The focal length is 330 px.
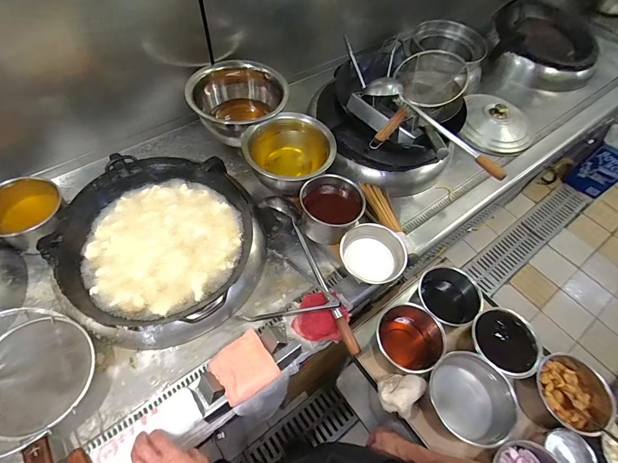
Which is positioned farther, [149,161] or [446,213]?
[446,213]

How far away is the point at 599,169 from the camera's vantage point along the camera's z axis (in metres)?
1.924

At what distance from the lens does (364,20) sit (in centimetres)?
147.8

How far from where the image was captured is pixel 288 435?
4.379 feet

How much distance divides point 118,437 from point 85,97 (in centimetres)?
100.9

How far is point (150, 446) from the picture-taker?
59.9 cm

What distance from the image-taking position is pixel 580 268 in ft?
5.821

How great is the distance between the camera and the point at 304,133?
3.192 ft

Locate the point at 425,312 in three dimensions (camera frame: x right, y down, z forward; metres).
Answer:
(0.274, 0.191, 0.774)

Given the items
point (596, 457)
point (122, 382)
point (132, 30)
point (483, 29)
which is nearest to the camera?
point (596, 457)

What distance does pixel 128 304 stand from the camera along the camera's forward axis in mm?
722

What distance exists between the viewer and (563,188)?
2083 mm

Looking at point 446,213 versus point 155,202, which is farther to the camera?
point 446,213

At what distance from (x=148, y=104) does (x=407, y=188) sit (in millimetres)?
956

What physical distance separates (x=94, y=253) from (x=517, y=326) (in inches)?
39.53

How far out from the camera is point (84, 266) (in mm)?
768

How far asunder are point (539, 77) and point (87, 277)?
1.959 meters

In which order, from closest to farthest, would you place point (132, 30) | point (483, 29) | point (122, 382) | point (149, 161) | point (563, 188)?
1. point (122, 382)
2. point (149, 161)
3. point (132, 30)
4. point (483, 29)
5. point (563, 188)

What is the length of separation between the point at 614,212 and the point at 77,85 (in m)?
2.769

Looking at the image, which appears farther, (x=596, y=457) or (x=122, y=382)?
(x=122, y=382)

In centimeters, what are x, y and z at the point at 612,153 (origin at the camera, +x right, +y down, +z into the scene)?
(172.1, -44.6, 186.3)

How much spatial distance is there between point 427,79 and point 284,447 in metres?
1.488

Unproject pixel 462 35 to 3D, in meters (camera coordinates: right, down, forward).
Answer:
(0.650, -0.829, 1.388)
